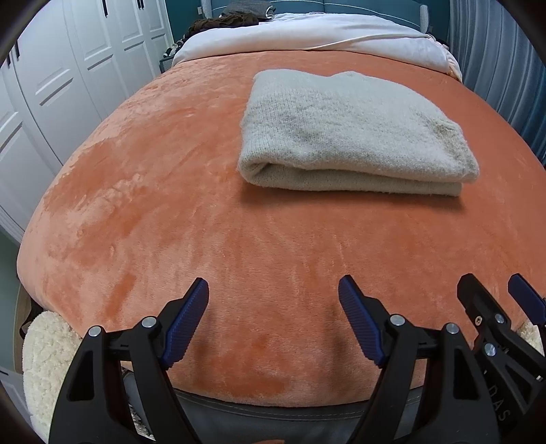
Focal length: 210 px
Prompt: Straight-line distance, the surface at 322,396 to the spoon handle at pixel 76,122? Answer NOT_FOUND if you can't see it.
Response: NOT_FOUND

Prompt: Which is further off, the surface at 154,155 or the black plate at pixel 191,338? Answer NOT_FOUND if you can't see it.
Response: NOT_FOUND

Prompt: distance from camera to the surface at 379,77?
Response: I'd say 0.441 m.

Prompt: How far away from the viewer does the orange blanket at pixel 171,205 sit? Answer NOT_FOUND if you can't see it.
Response: Roughly 0.194 m from the viewpoint.

Prompt: Find a pale grey knitted garment and give the pixel. Answer NOT_FOUND if you can't see it.
Response: 348,130

